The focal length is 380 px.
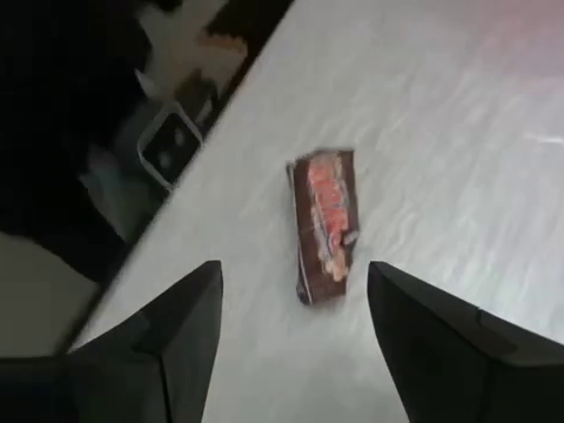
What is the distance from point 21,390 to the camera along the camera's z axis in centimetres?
3.4

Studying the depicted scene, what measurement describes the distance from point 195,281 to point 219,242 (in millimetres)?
136

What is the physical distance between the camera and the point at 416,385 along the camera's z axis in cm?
7.9

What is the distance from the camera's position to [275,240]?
0.715ft

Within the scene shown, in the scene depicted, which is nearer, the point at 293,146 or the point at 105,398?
the point at 105,398

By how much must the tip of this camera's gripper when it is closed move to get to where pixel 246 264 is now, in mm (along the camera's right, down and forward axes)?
(-24, 11, 104)

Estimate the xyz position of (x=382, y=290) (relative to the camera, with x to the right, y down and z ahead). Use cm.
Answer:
(2.4, 1.9, 9.3)

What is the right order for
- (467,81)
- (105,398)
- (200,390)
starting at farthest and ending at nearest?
(467,81) > (200,390) > (105,398)

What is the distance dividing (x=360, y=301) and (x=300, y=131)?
0.12 metres

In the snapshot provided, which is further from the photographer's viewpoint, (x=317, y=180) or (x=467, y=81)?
(x=467, y=81)

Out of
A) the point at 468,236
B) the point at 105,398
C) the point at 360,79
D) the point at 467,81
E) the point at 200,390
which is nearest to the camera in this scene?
the point at 105,398

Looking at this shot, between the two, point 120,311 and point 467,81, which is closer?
point 120,311

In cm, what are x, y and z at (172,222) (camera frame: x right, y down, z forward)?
(-7.0, 0.7, 23.8)

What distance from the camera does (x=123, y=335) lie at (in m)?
0.06

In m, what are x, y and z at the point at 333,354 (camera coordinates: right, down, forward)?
(0.024, 0.068, 0.182)

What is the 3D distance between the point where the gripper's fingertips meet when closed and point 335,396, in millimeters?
94

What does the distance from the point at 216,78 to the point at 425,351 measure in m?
0.27

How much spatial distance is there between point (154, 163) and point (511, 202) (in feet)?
0.65

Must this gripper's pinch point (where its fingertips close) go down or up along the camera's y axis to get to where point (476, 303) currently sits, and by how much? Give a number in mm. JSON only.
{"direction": "down", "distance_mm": 24}

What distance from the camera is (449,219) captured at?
20.3 cm

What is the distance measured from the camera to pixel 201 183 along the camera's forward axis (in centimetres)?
24.8

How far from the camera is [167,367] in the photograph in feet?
0.20

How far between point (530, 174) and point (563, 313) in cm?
7.2

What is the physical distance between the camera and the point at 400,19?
0.28 m

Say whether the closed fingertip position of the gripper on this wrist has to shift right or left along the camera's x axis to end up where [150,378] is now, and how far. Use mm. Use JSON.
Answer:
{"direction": "left", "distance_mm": 23}

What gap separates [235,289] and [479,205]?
0.447 feet

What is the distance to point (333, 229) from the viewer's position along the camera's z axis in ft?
0.60
